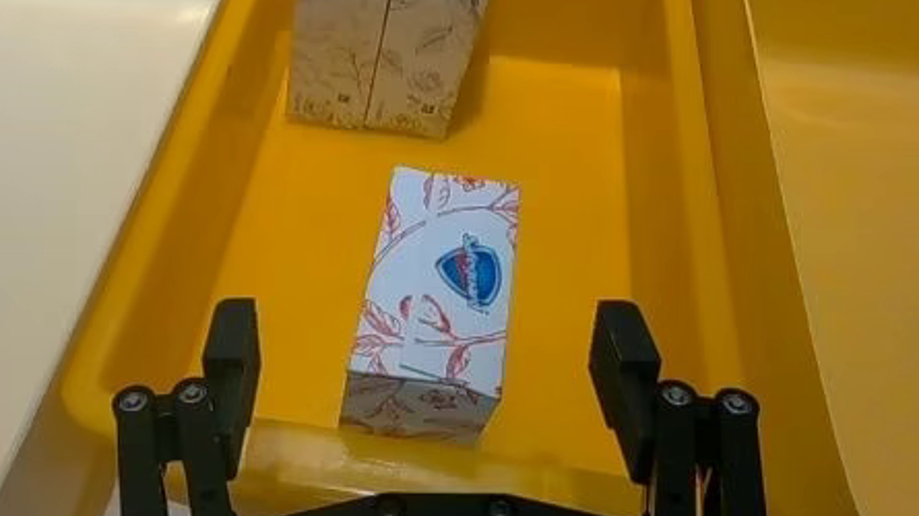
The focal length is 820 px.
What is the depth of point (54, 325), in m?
0.303
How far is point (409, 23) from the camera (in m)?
0.307
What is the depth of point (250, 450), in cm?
20.2
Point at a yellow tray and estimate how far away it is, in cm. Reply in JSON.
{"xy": [583, 100], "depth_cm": 37.7}
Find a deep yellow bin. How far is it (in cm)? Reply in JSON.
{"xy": [872, 89], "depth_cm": 38.3}
